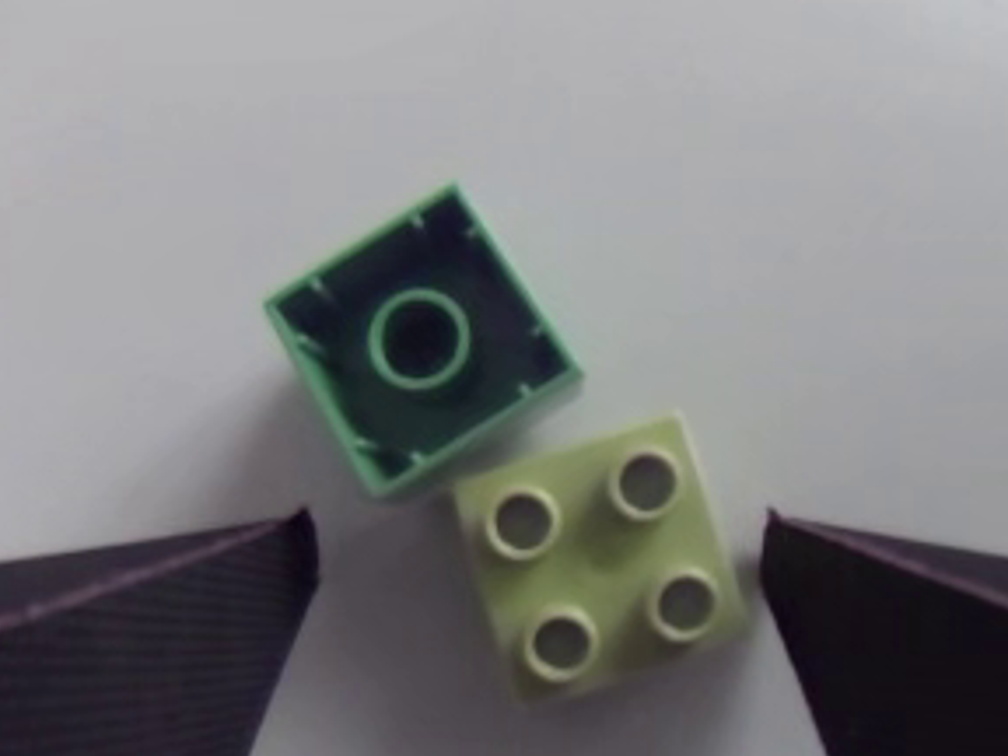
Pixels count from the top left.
(1) Based on this photo, what's the distance between the light green brick at [603, 561] and the dark green brick at [425, 337]?
[1] 0.8 centimeters
[2] 1.8 centimeters
[3] 3.9 centimeters
[4] 0.4 centimeters
Solution: 3
(2) Tell me how far into the scene the light green brick at [603, 561] sits, measured from the camera.
[1] 9.6 centimeters
[2] 5.1 centimeters
[3] 2.7 centimeters
[4] 18.1 centimeters
Solution: 1
(3) Can you tell whether the light green brick at [603, 561] is broader than 6.9 centimeters?
[1] Yes
[2] No
Solution: 2
